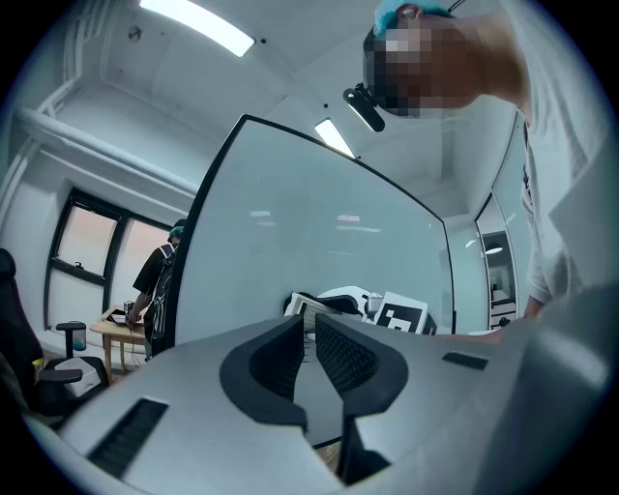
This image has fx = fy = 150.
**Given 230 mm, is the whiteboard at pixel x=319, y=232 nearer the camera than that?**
No

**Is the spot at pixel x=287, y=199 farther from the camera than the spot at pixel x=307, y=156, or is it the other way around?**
spot at pixel x=307, y=156

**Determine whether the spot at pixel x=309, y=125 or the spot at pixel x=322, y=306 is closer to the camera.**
spot at pixel x=322, y=306

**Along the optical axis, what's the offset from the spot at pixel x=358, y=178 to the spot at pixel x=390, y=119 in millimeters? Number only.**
982

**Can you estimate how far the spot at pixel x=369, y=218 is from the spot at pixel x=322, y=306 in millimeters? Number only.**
307

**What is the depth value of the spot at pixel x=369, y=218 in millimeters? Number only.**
425

